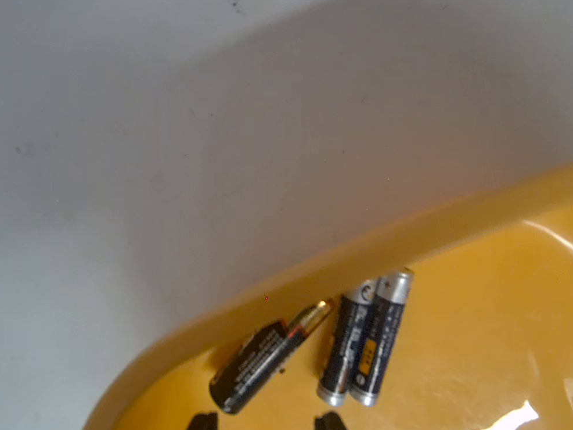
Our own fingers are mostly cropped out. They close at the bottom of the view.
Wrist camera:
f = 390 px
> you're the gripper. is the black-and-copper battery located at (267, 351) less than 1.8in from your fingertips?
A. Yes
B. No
A
